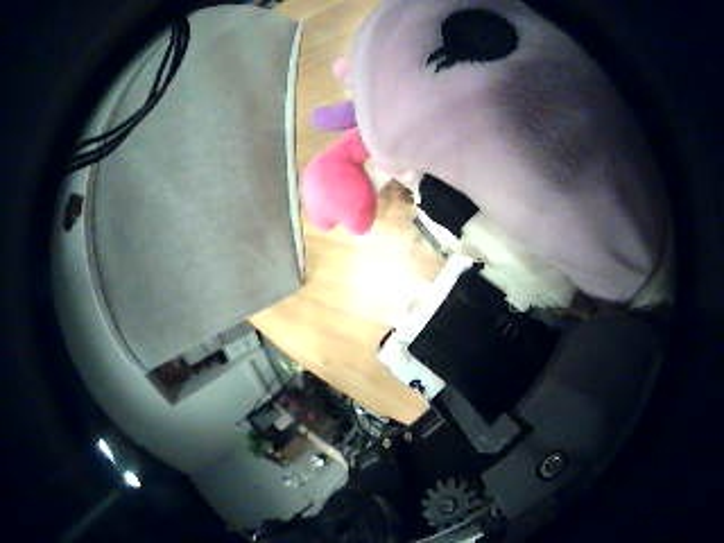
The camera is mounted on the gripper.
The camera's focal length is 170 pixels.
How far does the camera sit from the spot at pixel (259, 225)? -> ~11.1 centimeters
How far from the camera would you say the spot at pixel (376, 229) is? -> ~10.4 centimeters
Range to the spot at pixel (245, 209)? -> ~10.0 centimeters
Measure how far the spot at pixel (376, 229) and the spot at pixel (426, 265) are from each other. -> ~3.7 centimeters
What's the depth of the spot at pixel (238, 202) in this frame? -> ~9.5 centimeters
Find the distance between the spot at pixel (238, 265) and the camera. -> ~10.3 centimeters
